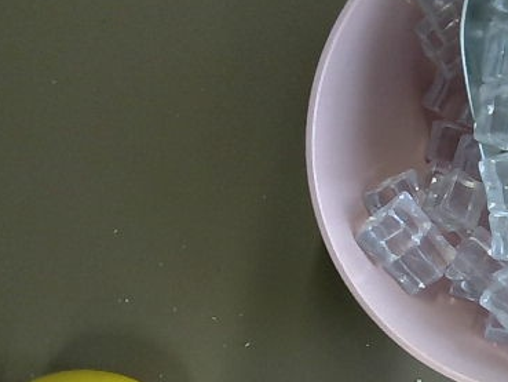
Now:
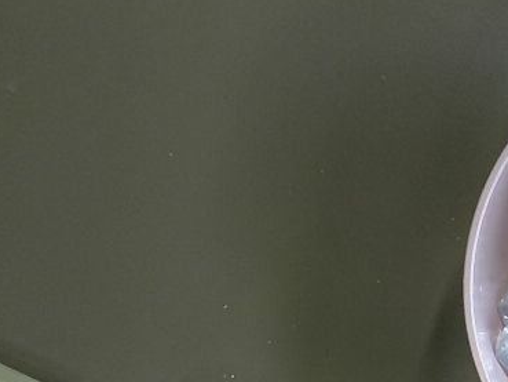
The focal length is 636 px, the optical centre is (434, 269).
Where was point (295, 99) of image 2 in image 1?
[171, 19]
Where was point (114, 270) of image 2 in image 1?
[4, 202]
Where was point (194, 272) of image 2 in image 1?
[83, 198]
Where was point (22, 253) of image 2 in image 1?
out of view
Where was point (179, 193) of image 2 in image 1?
[63, 120]
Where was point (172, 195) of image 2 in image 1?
[56, 122]
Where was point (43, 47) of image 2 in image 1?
out of view
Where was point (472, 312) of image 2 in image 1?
[318, 187]
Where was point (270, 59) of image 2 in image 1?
out of view
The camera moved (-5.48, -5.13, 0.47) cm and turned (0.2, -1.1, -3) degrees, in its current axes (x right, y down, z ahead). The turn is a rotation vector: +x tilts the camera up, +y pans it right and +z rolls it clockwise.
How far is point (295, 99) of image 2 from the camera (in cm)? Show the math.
Same point in image 1: (171, 19)
Lens distortion: small
Corrected for the turn = (171, 19) rotated by (-0.2, 1.1, 3) degrees = (199, 10)
Disparity in x = 199 - 295 = -96 px
Pixels from centre = 199 - 434 = -235 px
Depth = (focal length · move right - pixels from centre · move ahead) / disparity = (636 · (-5.48) - (-235) · 0.47) / (-96) = (-3485.28 - (-110.45)) / (-96) = -3374.83 / (-96) = 35.2 cm
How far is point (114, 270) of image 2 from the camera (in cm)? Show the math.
Same point in image 1: (4, 202)
Lens distortion: small
Corrected for the turn = (4, 202) rotated by (-0.2, 1.1, 3) degrees = (26, 183)
Disparity in x = 26 - 114 = -88 px
Pixels from centre = 26 - 434 = -408 px
Depth = (focal length · move right - pixels from centre · move ahead) / disparity = (636 · (-5.48) - (-408) · 0.47) / (-88) = (-3485.28 - (-191.76)) / (-88) = -3293.52 / (-88) = 37.4 cm
